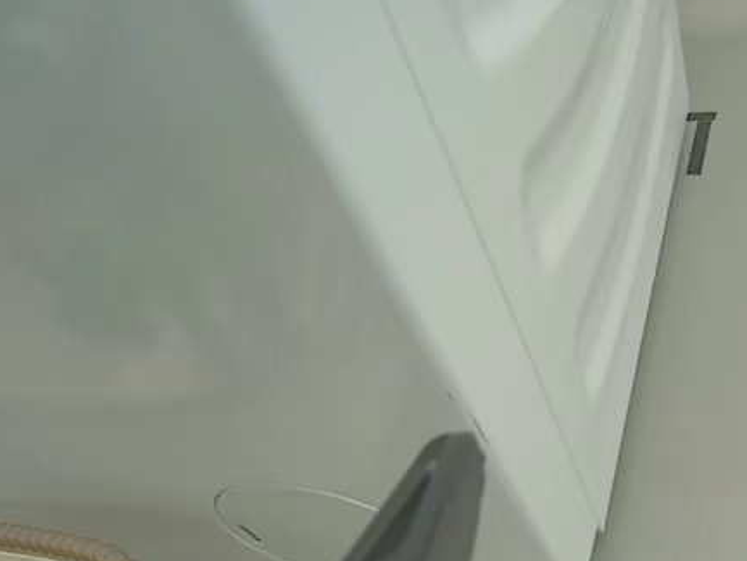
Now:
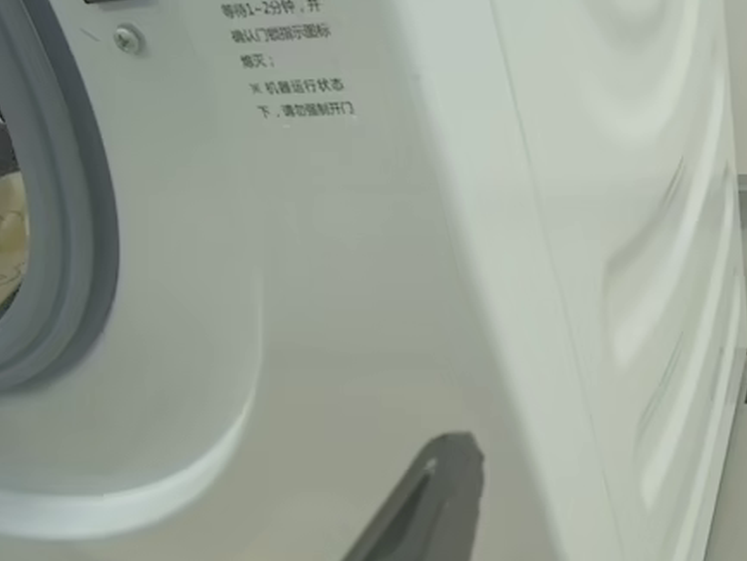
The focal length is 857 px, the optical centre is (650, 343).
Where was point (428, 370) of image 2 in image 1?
[122, 30]
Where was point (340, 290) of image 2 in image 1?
out of view
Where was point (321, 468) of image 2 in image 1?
[59, 217]
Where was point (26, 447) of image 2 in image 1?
out of view
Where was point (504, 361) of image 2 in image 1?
[222, 1]
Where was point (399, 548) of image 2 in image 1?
on the gripper
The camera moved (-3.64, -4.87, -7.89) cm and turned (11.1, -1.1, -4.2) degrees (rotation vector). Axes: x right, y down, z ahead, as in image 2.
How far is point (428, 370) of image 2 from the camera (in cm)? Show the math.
Same point in image 1: (122, 30)
Lens distortion: too large to triangulate
Depth ≈ 27.8 cm
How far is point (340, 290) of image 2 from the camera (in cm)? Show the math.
Same point in image 1: out of view, so can't triangulate
Depth ≈ 26.3 cm
